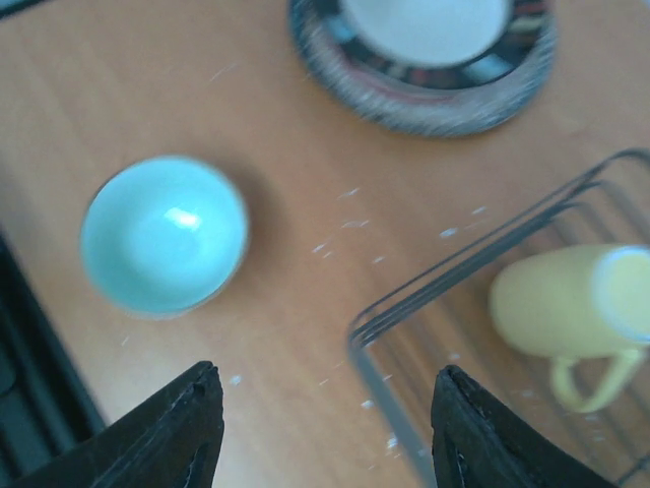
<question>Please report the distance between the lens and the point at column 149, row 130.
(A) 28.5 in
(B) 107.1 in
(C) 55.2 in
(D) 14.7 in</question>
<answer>D</answer>
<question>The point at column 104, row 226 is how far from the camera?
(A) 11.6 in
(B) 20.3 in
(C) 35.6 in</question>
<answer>A</answer>
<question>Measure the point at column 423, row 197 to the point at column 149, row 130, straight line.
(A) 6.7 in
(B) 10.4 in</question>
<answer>B</answer>
